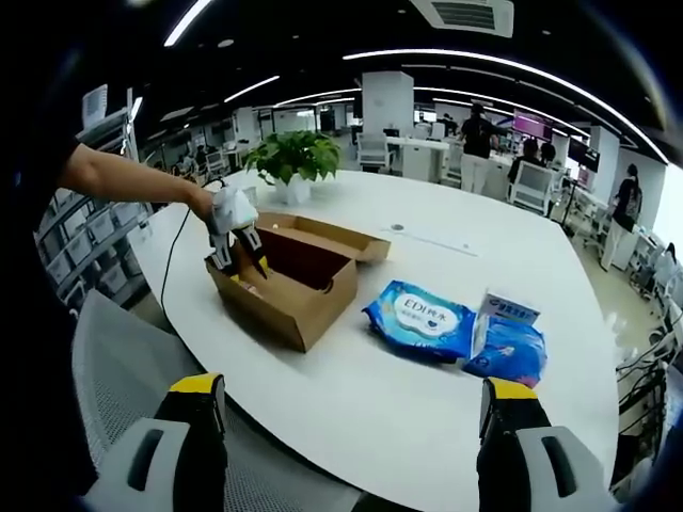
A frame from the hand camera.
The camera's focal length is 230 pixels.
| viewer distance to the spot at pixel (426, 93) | 4.381 m |
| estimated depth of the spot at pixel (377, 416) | 0.257 m |
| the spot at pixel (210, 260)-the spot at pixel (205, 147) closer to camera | the spot at pixel (210, 260) |
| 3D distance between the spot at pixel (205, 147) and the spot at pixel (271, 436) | 6.751 m |
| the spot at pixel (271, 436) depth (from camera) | 0.241 m |
